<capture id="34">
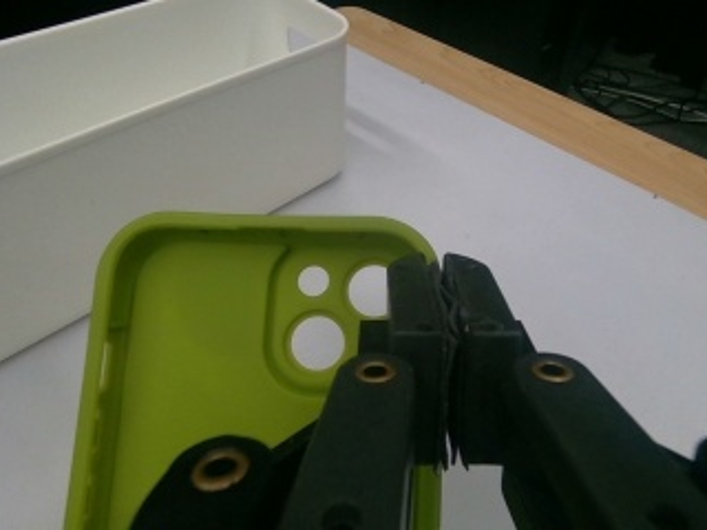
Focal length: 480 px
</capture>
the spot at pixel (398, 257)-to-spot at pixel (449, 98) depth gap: 11 inches
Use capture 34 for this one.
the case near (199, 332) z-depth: 4 inches
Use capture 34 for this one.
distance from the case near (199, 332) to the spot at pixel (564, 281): 8 inches
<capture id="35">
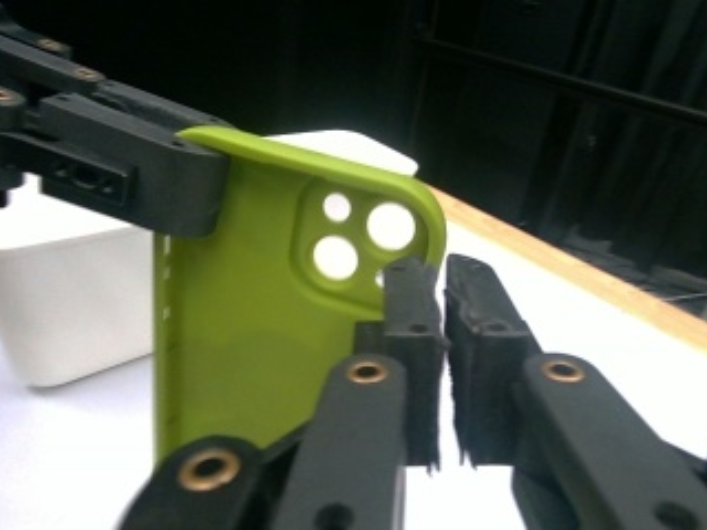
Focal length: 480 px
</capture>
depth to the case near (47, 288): 9 inches
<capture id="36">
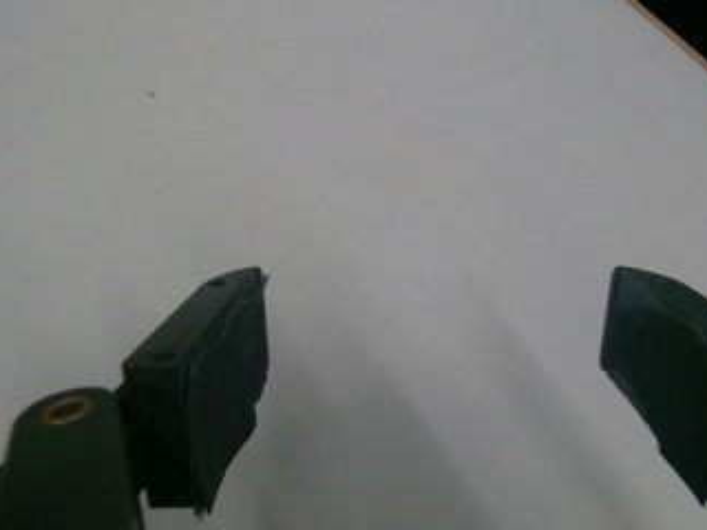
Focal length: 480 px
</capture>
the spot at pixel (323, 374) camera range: 5 inches
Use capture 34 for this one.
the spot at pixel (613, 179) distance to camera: 12 inches
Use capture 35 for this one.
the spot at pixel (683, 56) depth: 65 inches
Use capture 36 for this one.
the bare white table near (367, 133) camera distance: 7 inches
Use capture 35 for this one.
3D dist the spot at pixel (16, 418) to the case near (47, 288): 3 inches
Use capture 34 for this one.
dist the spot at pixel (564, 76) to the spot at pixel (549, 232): 53 inches
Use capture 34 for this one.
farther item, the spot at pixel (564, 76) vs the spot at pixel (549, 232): the spot at pixel (564, 76)
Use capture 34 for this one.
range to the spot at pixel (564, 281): 10 inches
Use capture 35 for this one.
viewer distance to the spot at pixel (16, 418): 10 inches
